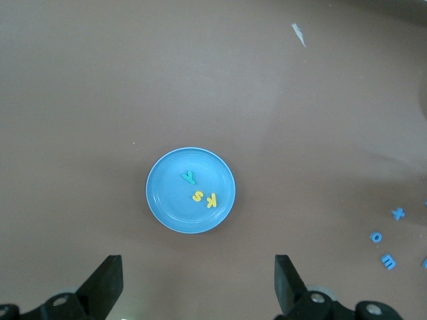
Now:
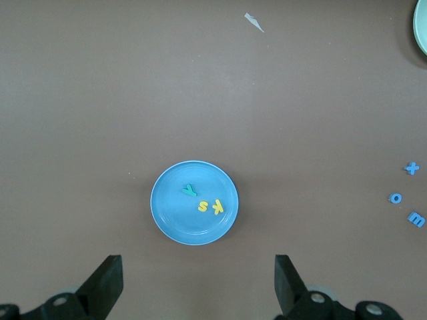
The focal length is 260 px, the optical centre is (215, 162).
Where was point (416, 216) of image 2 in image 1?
[389, 258]
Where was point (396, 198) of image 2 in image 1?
[377, 237]
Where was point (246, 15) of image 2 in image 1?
[294, 25]
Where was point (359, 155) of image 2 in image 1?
[356, 188]
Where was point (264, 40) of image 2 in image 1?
[303, 54]
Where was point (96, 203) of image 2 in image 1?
[91, 163]
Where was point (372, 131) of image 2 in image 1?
[374, 169]
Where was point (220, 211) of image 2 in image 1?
[213, 205]
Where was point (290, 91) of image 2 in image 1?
[312, 110]
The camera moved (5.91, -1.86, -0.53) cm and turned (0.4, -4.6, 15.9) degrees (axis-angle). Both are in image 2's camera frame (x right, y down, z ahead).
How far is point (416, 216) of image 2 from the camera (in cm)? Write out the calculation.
Same point in image 1: (389, 258)
Lens distortion: small
Corrected for the turn = (389, 258) rotated by (-0.4, 4.6, -15.9) degrees = (443, 208)
Parallax in x = 443 - 416 = 27 px
Pixels from centre = 443 - 215 = 228 px
Depth = (focal length * move right - pixels from centre * move ahead) / parallax = (260 * 5.91 - 228 * (-0.53)) / 27 = (1536.6 - (-120.84)) / 27 = 1657.44 / 27 = 61.4 cm
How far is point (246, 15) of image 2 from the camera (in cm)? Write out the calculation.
Same point in image 1: (294, 25)
Lens distortion: small
Corrected for the turn = (294, 25) rotated by (-0.4, 4.6, -15.9) degrees = (275, 5)
Parallax in x = 275 - 246 = 29 px
Pixels from centre = 275 - 215 = 60 px
Depth = (focal length * move right - pixels from centre * move ahead) / parallax = (260 * 5.91 - 60 * (-0.53)) / 29 = (1536.6 - (-31.8)) / 29 = 1568.4 / 29 = 54.1 cm
